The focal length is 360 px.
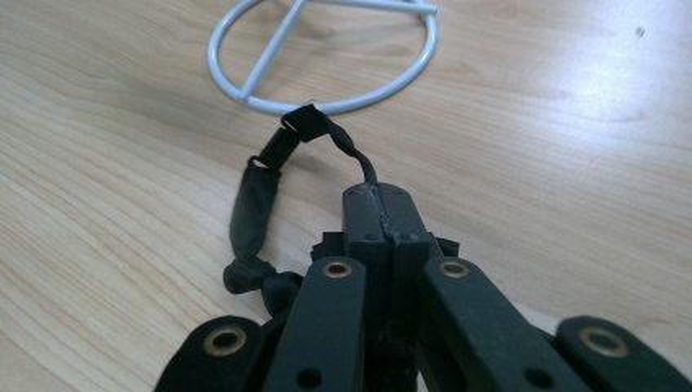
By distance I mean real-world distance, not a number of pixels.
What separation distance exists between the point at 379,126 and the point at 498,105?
0.193 ft

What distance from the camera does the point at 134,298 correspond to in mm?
136

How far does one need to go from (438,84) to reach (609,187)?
9.0 cm

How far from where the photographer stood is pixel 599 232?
13.3cm

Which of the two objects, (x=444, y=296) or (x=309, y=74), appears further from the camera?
(x=309, y=74)

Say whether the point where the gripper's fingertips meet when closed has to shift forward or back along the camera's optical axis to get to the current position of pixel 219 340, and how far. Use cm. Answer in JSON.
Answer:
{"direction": "back", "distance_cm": 5.5}

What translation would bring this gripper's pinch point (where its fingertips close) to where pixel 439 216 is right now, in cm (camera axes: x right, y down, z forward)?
(2.9, 0.2, 3.1)

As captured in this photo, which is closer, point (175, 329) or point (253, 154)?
point (175, 329)

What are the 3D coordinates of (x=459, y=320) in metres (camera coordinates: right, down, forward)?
(0.019, 0.021, 0.058)

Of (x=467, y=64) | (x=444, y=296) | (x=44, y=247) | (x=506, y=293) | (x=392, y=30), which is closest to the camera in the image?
(x=444, y=296)

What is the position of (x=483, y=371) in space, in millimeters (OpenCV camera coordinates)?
(19, 24, 49)

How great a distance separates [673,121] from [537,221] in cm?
8.5

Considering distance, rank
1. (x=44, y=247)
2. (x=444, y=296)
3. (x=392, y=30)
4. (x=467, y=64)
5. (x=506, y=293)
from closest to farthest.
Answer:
(x=444, y=296), (x=506, y=293), (x=44, y=247), (x=467, y=64), (x=392, y=30)

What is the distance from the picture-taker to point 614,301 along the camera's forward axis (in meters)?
0.12

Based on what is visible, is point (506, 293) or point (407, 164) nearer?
point (506, 293)

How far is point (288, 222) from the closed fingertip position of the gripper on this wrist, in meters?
0.05

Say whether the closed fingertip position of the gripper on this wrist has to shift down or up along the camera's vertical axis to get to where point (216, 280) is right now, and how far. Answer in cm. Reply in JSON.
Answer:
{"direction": "down", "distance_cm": 2.6}

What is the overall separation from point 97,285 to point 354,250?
0.393 ft

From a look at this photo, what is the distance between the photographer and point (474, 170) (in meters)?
0.15

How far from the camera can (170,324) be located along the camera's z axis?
0.13m

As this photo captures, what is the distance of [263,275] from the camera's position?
106 mm

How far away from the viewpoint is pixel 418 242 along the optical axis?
7.9cm

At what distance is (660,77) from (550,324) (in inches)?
5.61

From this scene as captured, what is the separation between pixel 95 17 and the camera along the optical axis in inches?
10.00

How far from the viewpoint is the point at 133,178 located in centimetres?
16.8

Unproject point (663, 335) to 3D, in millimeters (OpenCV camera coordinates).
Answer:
(102, 45, 113)

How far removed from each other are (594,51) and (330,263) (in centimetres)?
19.8
